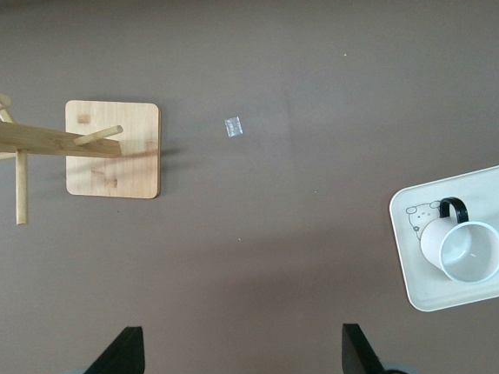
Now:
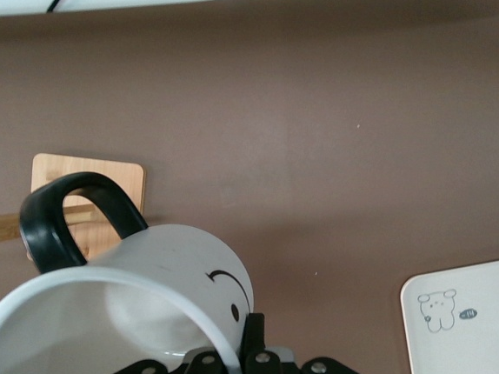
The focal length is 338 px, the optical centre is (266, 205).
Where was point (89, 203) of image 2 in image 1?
[115, 139]
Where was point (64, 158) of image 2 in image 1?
[91, 103]
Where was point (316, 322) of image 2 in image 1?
[316, 235]
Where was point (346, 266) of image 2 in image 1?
[340, 184]
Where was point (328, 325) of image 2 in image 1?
[326, 237]
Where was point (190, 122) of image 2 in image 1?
[196, 63]
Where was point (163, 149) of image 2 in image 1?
[174, 89]
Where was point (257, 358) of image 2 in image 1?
on the gripper
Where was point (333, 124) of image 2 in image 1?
[322, 56]
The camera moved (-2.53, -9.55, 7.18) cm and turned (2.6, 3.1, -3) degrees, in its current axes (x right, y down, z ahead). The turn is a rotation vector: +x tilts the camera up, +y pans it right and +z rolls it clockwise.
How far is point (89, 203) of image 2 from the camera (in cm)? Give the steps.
Same point in image 1: (115, 139)
Lens distortion: small
Without the rotation = (115, 139) rotated by (-2.6, -3.1, 3) degrees = (97, 145)
Disparity in y = 145 - 203 = -58 px
Pixels from centre = 145 - 205 = -60 px
Depth = (focal length * move down - pixels from centre * move ahead) / disparity = (338 * (-9.55) - (-60) * 7.18) / (-58) = (-3227.9 - (-430.8)) / (-58) = -2797.1 / (-58) = 48.2 cm
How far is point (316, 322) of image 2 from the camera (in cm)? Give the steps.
Same point in image 1: (316, 235)
Lens distortion: small
Without the rotation = (316, 235) rotated by (-2.6, -3.1, 3) degrees = (296, 252)
Disparity in y = 252 - 322 = -70 px
Pixels from centre = 252 - 205 = 47 px
Depth = (focal length * move down - pixels from centre * move ahead) / disparity = (338 * (-9.55) - 47 * 7.18) / (-70) = (-3227.9 - 337.46) / (-70) = -3565.36 / (-70) = 50.9 cm
